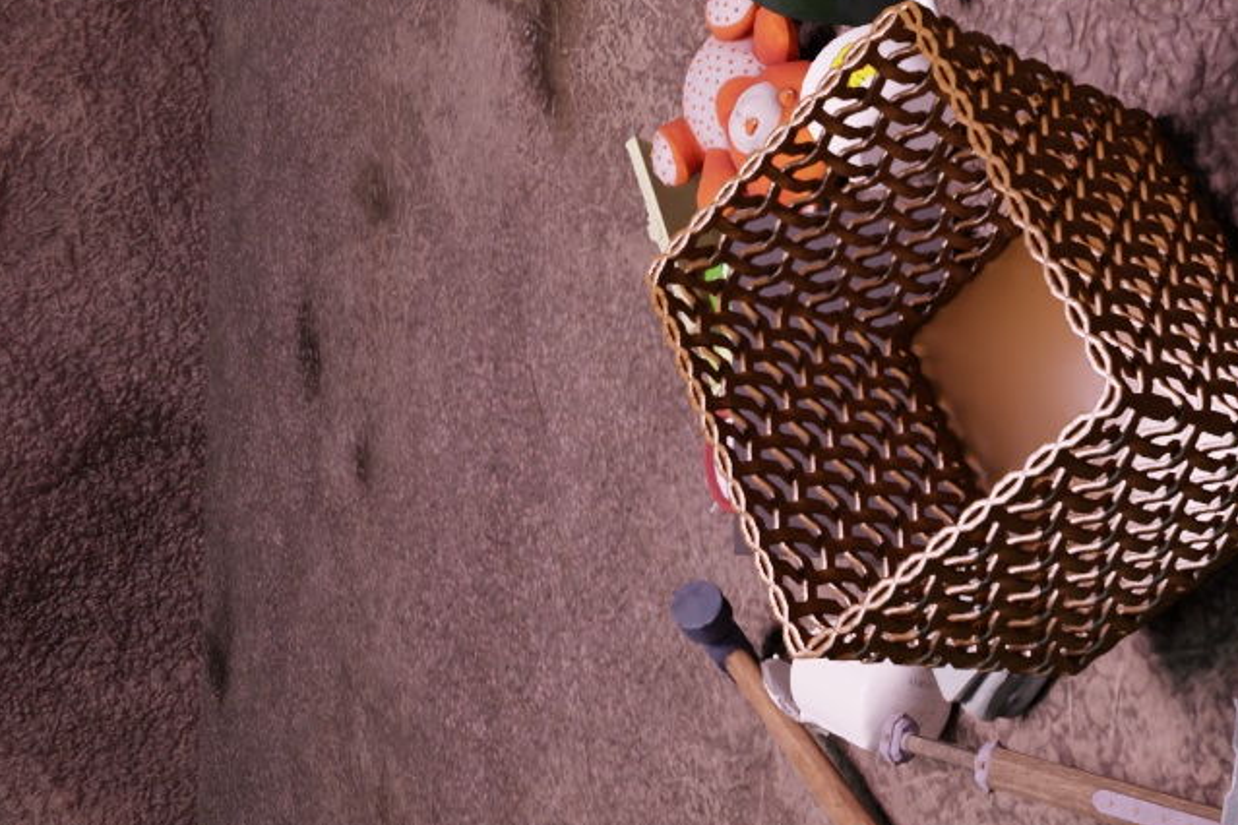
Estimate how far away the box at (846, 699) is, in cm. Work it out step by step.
Endpoints: (771, 696), (951, 708)
Real span ≈ 12.4 cm
Span in the image = √((951 − 771)² + (708 − 696)²) = 180 px
Focal length ≈ 1780 px
Depth = focal length × real span / span in the image = 1780 × 12.4 / 180 = 122.6 cm
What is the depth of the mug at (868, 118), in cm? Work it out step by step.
Endpoints: (846, 32), (923, 176)
Real span ≈ 10.6 cm
Span in the image = √((923 − 846)² + (176 − 32)²) = 163 px
Depth = focal length × real span / span in the image = 1780 × 10.6 / 163 = 115.8 cm
